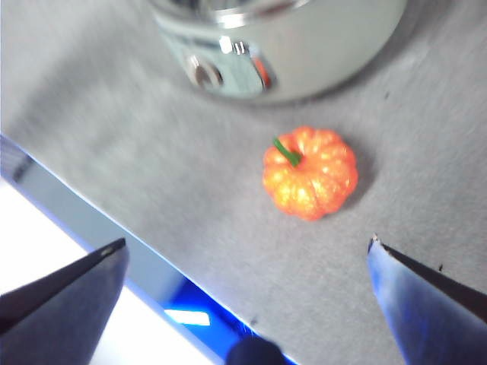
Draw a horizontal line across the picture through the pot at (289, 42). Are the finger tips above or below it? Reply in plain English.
In the picture, the finger tips are below the pot at (289, 42).

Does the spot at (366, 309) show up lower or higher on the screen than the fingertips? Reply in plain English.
In the photo, the spot at (366, 309) appears lower than the fingertips.

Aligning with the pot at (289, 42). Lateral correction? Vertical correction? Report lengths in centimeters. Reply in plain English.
Shift 3.1 centimetres to the right and 7.7 centimetres up.

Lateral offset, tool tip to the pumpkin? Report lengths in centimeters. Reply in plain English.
Probably 5.4 centimetres to the right.

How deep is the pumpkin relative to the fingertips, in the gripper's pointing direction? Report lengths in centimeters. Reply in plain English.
16.2 centimetres ahead.

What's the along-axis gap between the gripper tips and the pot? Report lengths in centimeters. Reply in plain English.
Looks like 17.0 centimetres.

